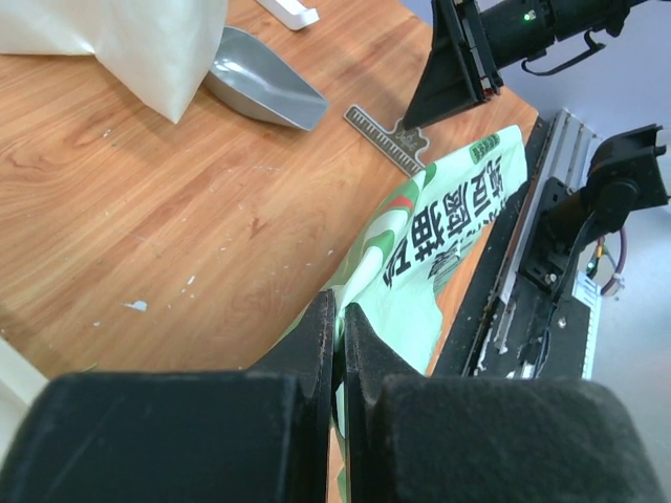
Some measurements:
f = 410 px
From the viewpoint of this shot, is pixel (117, 199) under 20 centimeters away? Reply YES or NO.

NO

From the viewpoint of this shot, is pixel (65, 111) under 20 centimeters away? Reply YES or NO.

NO

From the viewpoint of this shot, is pixel (624, 478) under 4 centimeters away? Reply YES or NO.

YES

From the viewpoint of this shot, is pixel (615, 347) under 40 centimeters away? Reply YES or NO.

NO

From the viewpoint of this shot, is pixel (401, 249) under 7.8 centimeters away? Reply YES or NO.

NO

